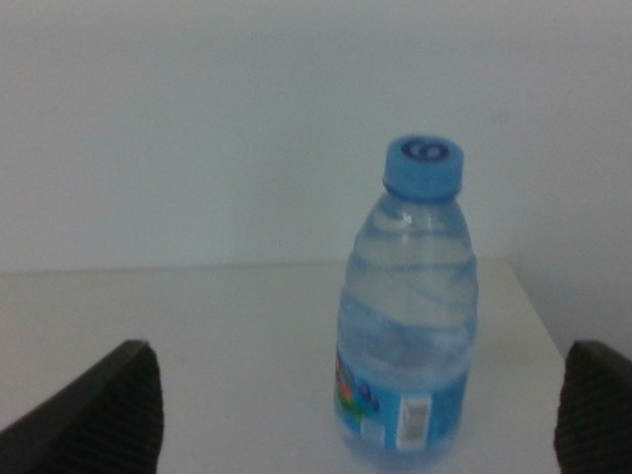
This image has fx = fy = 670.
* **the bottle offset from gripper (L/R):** 0.027 m right
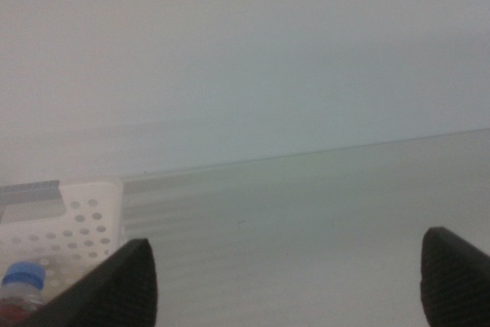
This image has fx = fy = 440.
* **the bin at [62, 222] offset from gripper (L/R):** 0.203 m left
